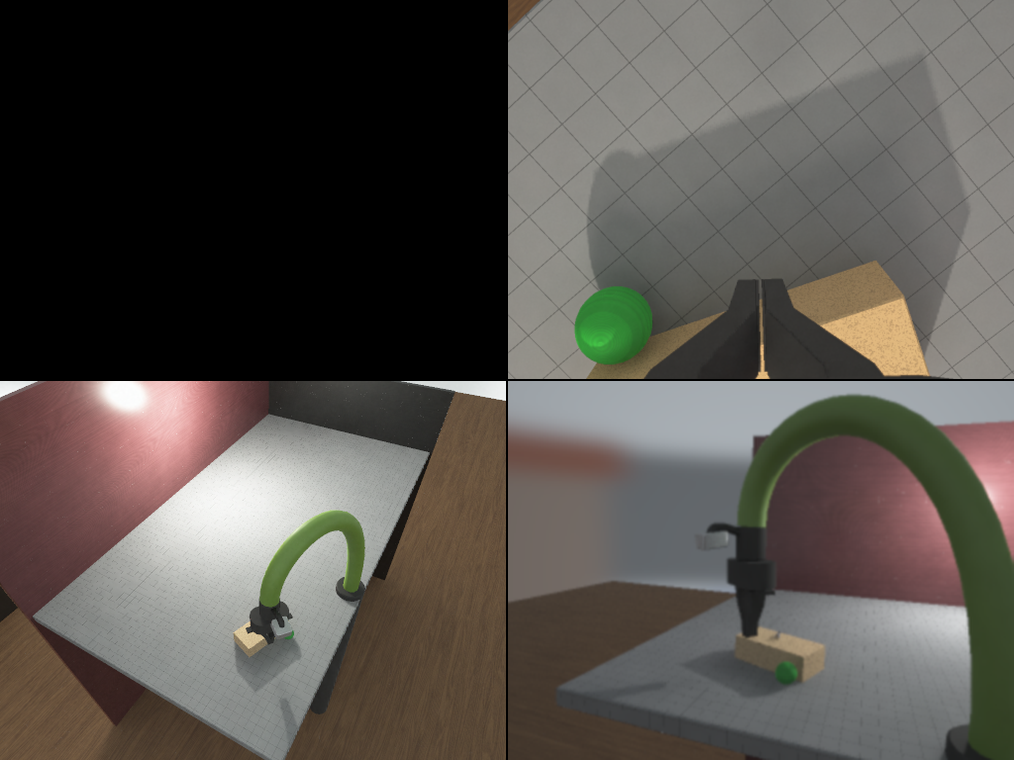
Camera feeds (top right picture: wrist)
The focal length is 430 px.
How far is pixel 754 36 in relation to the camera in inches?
7.79

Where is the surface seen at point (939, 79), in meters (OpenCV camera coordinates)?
(0.085, -0.052, 0.201)

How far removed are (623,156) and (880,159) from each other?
0.125 metres

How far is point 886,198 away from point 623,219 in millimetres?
130

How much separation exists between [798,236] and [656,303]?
0.265 feet

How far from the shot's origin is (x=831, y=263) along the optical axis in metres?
0.216

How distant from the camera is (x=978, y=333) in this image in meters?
0.222

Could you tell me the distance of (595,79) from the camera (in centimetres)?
20.1

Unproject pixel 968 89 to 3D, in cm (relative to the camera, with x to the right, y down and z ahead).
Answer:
(9.8, -4.8, 20.2)

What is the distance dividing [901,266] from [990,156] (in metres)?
0.069

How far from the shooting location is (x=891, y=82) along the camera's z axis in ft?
0.660

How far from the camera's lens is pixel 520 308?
0.220 m

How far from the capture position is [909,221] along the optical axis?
212 mm

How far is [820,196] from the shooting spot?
0.211 meters

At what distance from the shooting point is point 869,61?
0.200 meters

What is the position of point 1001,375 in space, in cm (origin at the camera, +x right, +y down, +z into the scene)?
(12.5, 9.7, 22.6)
